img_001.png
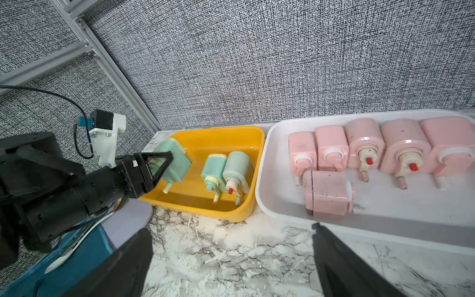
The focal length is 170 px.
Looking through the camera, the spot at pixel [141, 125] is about 806 millimetres away.
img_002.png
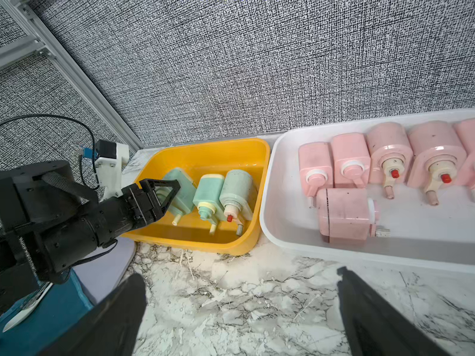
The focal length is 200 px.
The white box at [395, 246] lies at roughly 295 millimetres from the camera.
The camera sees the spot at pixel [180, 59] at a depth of 533 millimetres.
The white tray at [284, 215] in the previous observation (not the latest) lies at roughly 281 millimetres from the camera.
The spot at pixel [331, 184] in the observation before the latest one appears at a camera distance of 281 millimetres.
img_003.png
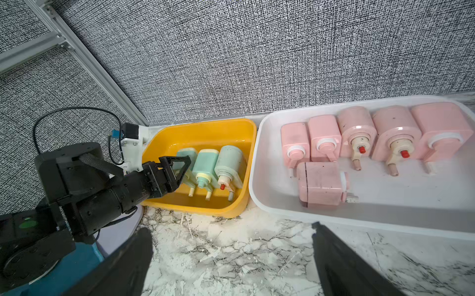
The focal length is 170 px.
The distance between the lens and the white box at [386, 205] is 289 millimetres.
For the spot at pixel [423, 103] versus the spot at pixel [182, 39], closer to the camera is the spot at pixel [423, 103].
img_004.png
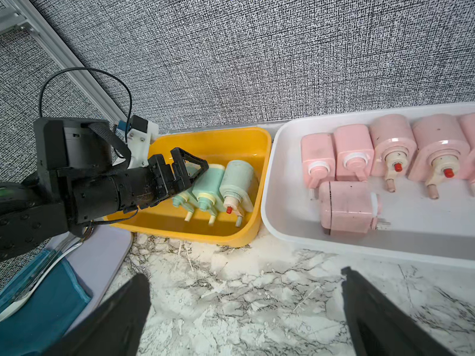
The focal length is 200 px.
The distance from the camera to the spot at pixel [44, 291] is 465 millimetres.
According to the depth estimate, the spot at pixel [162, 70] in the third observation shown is 601 millimetres from the camera.
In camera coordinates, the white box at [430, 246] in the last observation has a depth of 274 millimetres.
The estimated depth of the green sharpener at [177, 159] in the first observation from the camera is 355 millimetres.
